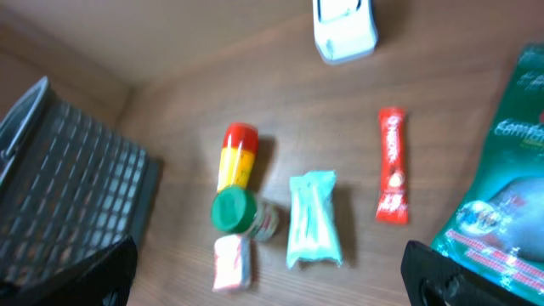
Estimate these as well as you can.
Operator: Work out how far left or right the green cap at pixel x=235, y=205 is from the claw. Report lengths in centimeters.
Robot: left by 4.8 cm
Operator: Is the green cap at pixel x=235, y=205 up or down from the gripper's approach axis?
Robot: down
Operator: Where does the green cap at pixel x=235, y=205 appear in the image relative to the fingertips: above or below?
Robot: above
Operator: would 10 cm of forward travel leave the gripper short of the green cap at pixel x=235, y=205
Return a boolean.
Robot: true
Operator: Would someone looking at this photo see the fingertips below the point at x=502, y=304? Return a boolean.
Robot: false
